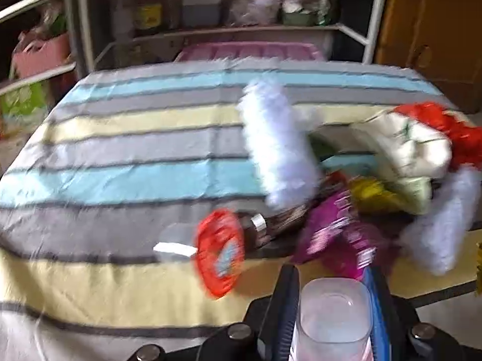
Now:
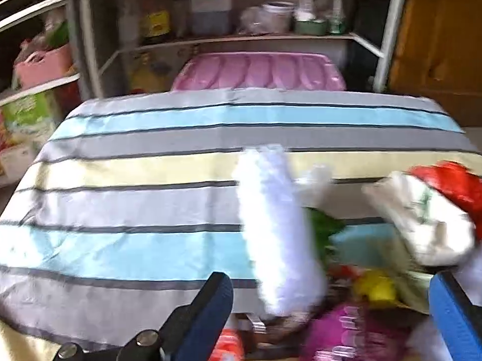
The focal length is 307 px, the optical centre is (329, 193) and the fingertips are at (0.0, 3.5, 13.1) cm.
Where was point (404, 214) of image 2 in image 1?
[388, 139]
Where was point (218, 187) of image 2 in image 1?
[221, 128]
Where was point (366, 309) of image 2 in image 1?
[358, 204]
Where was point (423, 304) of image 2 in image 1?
[410, 207]
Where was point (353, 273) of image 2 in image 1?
[345, 179]
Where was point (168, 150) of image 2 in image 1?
[173, 105]
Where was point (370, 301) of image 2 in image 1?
[361, 199]
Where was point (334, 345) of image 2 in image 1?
[330, 222]
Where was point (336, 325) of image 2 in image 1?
[331, 207]
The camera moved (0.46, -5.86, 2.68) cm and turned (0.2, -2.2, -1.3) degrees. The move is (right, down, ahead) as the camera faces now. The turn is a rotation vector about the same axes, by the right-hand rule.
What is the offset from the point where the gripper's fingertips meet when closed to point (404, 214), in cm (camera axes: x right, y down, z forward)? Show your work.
Same point in image 1: (388, 139)
Lens distortion: small
With the camera's turn undone = (388, 139) rotated by (-0.2, 2.2, 1.3) degrees = (401, 141)
Parallax in y = 141 - 214 = -73 px
Pixels from centre = 141 - 193 = -52 px
Depth = (focal length * move down - pixels from centre * move ahead) / parallax = (307 * (-5.86) - (-52) * 2.68) / (-73) = (-1799.02 - (-139.36)) / (-73) = -1659.66 / (-73) = 22.7 cm
Right of the camera ~ 5.7 cm
Down from the camera ~ 1.6 cm
Offset = (right, down, depth) - fingertips = (5.7, 1.6, 22.7) - (0.0, 3.5, 13.1) = (5.7, -1.9, 9.6) cm
If I closed now, would that point be between the fingertips? no
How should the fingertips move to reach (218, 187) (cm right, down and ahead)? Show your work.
Same point in image 1: (221, 128)
Lens distortion: too large to triangulate
Depth ~ 25.9 cm
Right of the camera ~ -9.8 cm
Down from the camera ~ -0.5 cm
Offset = (right, down, depth) - fingertips = (-9.8, -0.5, 25.9) - (0.0, 3.5, 13.1) = (-9.8, -4.0, 12.8) cm
If I closed now, would that point be between the fingertips? no
